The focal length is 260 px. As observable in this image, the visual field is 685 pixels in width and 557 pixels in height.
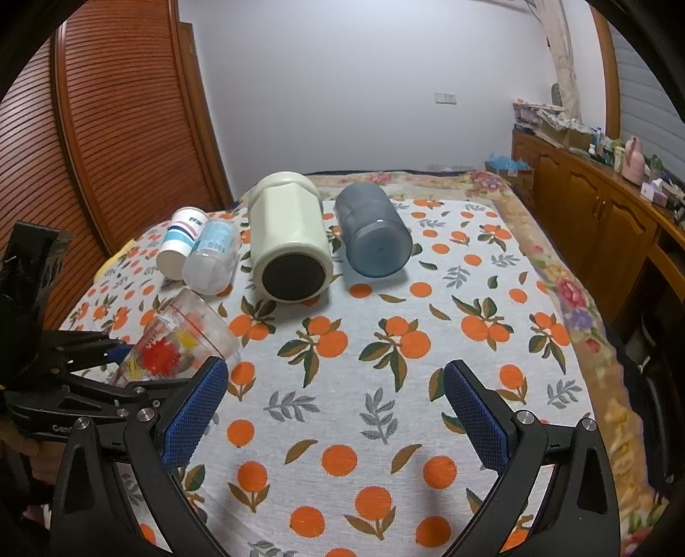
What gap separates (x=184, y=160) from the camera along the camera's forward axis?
1016mm

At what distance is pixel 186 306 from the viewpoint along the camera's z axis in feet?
0.538

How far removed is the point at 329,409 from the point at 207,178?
1.406 meters

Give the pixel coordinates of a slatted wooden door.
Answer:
(107,129)

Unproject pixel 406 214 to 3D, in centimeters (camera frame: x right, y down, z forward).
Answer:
(10.1, -9.9, 35.5)

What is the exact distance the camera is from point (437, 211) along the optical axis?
1.153ft

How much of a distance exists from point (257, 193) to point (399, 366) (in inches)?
8.76

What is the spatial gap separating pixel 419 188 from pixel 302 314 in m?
1.080

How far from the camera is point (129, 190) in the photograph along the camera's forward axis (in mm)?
728

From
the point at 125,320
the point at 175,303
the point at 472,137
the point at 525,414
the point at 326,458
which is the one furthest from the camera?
the point at 472,137

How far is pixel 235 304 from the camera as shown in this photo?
25.3 cm

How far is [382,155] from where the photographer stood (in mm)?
1939

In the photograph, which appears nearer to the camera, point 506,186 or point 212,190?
point 506,186

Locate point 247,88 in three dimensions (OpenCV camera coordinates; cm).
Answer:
(-73.3, -162.2, 164.6)

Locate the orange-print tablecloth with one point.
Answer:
(385, 386)

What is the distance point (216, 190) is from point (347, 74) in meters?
1.320

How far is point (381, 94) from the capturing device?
1603mm

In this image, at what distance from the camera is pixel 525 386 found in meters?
0.144

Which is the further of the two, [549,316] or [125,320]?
[125,320]
